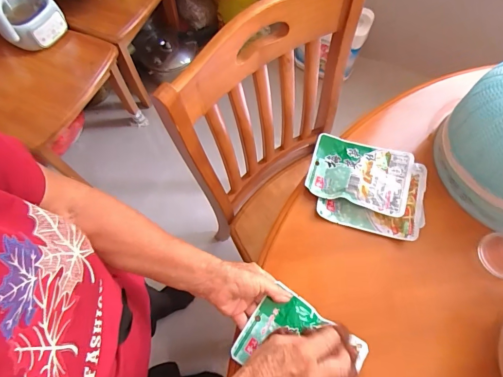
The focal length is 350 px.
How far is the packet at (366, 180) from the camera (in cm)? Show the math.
Opposite edges: (310, 164), (409, 187)
Actual size ≈ 16.3 cm
Size in pixels = √((409 - 310)² + (187 - 164)²) = 102 px
Depth = focal length × actual size / size in pixels = 350 × 16.3 / 102 = 55.9 cm
